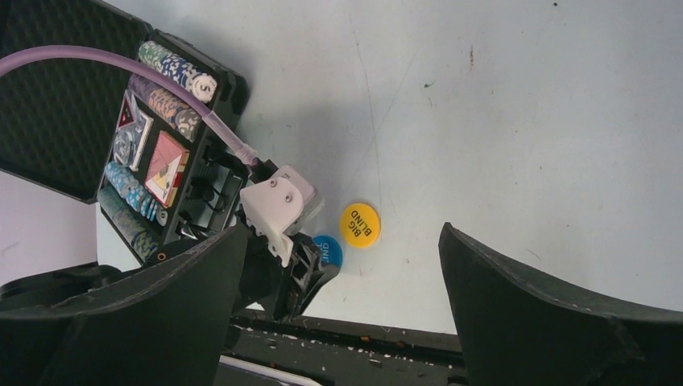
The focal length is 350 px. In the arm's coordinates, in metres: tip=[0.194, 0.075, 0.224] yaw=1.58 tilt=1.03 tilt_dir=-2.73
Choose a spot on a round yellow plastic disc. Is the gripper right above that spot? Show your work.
Round yellow plastic disc: pixel (359, 223)
Going straight down, the gripper lands at: (465, 213)
Offset right in the image ≈ -0.115 m
Offset up in the image ≈ -0.014 m
Image right, in the arm's axes = (cos(yaw), sin(yaw)) = (cos(1.58), sin(1.58)) = (-0.009, 1.000)
Image up, in the arm's axes = (-sin(yaw), cos(yaw)) = (-1.000, -0.009)
Move = offset right * image right + offset up * image up = -0.115 * (-0.009, 1.000) + (-0.014) * (-1.000, -0.009) = (0.015, -0.115) m
Target = tip + move = (0.194, 0.075) + (0.015, -0.115) = (0.209, -0.040) m
Distance to move = sqrt(0.015^2 + (-0.115)^2) = 0.116 m
Lined up (within 0.02 m)? 0.116 >= 0.02, so no
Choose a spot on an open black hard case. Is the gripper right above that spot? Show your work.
Open black hard case: pixel (235, 87)
Going straight down, the gripper lands at: (465, 213)
Offset right in the image ≈ -0.290 m
Offset up in the image ≈ 0.163 m
Image right, in the arm's axes = (cos(yaw), sin(yaw)) = (cos(1.58), sin(1.58)) = (-0.009, 1.000)
Image up, in the arm's axes = (-sin(yaw), cos(yaw)) = (-1.000, -0.009)
Move = offset right * image right + offset up * image up = -0.290 * (-0.009, 1.000) + 0.163 * (-1.000, -0.009) = (-0.160, -0.291) m
Target = tip + move = (0.194, 0.075) + (-0.160, -0.291) = (0.034, -0.216) m
Distance to move = sqrt((-0.160)^2 + (-0.291)^2) = 0.332 m
Lined up (within 0.02 m)? 0.332 >= 0.02, so no
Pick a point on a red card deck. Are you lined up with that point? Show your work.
Red card deck: pixel (165, 166)
Going straight down, the gripper lands at: (465, 213)
Offset right in the image ≈ -0.400 m
Offset up in the image ≈ 0.060 m
Image right, in the arm's axes = (cos(yaw), sin(yaw)) = (cos(1.58), sin(1.58)) = (-0.009, 1.000)
Image up, in the arm's axes = (-sin(yaw), cos(yaw)) = (-1.000, -0.009)
Move = offset right * image right + offset up * image up = -0.400 * (-0.009, 1.000) + 0.060 * (-1.000, -0.009) = (-0.056, -0.401) m
Target = tip + move = (0.194, 0.075) + (-0.056, -0.401) = (0.138, -0.326) m
Distance to move = sqrt((-0.056)^2 + (-0.401)^2) = 0.405 m
Lined up (within 0.02 m)? 0.405 >= 0.02, so no
